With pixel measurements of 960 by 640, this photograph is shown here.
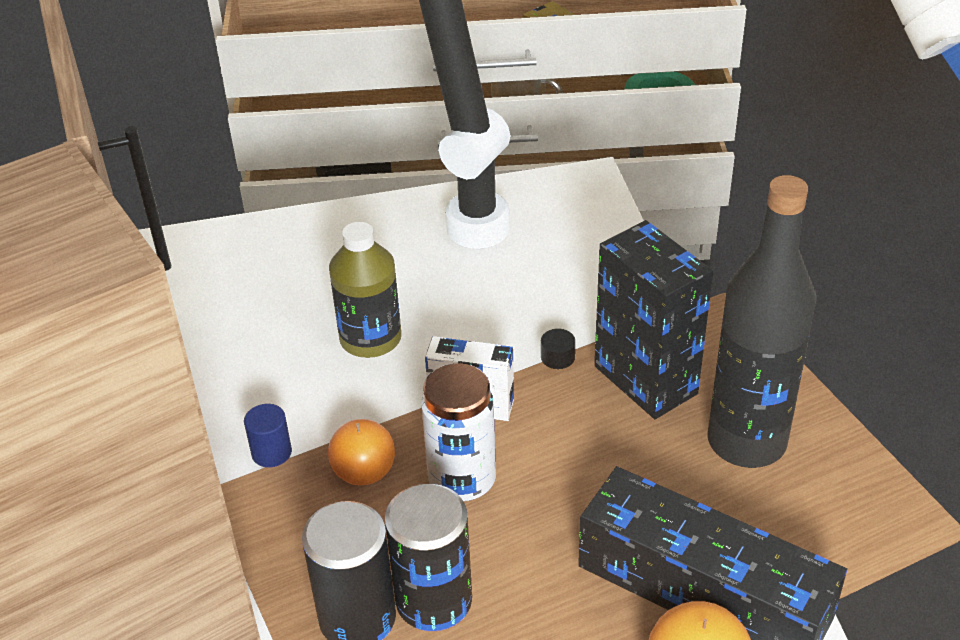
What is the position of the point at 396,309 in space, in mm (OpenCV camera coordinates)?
(-85, -11, 1333)

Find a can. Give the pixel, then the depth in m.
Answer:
[429,556], 1.029 m

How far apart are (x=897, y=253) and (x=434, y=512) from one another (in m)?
1.664

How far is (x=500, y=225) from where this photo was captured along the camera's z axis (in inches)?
57.28

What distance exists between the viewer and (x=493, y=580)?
114.2 centimetres

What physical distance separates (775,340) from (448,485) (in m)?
0.318

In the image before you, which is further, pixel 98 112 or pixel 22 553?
pixel 98 112

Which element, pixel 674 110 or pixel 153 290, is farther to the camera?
pixel 674 110

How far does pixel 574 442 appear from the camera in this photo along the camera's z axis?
1255 millimetres

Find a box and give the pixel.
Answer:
[706, 560]

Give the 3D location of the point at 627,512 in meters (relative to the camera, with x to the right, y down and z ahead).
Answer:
(0.124, 0.162, 1.100)

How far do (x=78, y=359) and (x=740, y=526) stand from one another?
56.1 centimetres

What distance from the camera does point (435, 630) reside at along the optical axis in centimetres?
110.0

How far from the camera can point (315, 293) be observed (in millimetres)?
1423

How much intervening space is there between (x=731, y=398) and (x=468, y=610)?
11.86 inches

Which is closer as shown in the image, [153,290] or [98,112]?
[153,290]

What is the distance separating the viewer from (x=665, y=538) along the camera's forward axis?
3.542ft

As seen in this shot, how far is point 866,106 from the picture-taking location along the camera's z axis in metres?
2.815

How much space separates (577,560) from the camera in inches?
45.46
